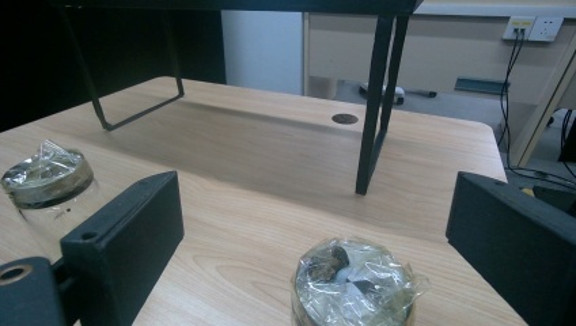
Tell me how far into the scene point (495, 152) sits, measured from the camera. [centimetres]

53.3

how much deeper in the frame is point (406, 19) than point (268, 290)
[centimetres]

19.4

how far is it point (409, 235) to point (406, 19)
[centimetres]

36.3

Checking: how far is point (409, 235) from my camera right now (centimetres)?

36.6

